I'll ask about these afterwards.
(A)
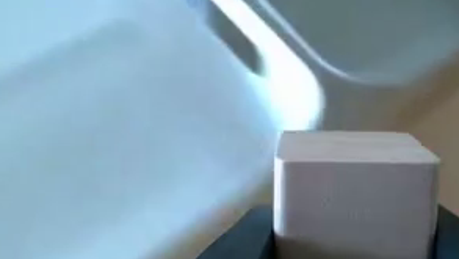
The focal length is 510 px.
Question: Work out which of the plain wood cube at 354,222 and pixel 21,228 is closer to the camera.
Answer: the plain wood cube at 354,222

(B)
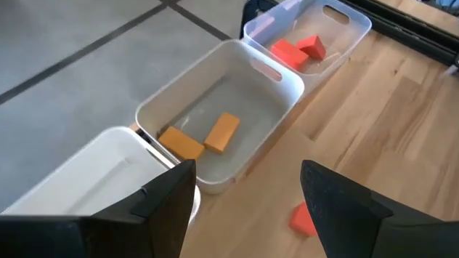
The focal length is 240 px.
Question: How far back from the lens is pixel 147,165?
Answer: 32.7 centimeters

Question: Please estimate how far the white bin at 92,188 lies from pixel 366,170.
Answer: 38.4 centimeters

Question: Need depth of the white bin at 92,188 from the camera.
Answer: 30.3 centimeters

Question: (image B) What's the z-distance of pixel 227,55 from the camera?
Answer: 36.5 centimeters

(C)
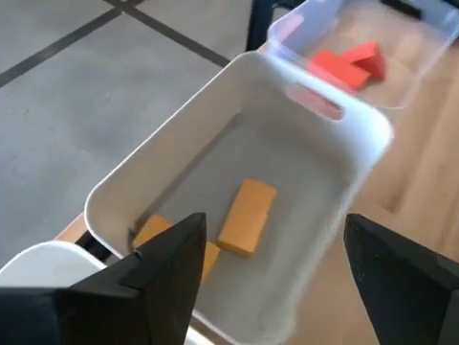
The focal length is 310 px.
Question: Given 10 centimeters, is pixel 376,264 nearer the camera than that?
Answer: yes

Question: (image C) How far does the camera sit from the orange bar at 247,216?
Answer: 25.6 centimeters

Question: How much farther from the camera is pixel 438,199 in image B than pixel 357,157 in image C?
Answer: 6.3 centimeters

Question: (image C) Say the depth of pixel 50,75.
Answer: 154.4 centimeters

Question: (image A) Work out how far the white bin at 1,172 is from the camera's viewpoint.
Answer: 26.2 centimeters

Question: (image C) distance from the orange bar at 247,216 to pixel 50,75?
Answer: 163.2 centimeters

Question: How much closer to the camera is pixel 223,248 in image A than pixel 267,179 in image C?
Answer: 21.0 centimeters

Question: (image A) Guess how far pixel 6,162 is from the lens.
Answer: 26.5 centimeters

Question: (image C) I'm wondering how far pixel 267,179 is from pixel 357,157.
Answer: 8.4 centimeters

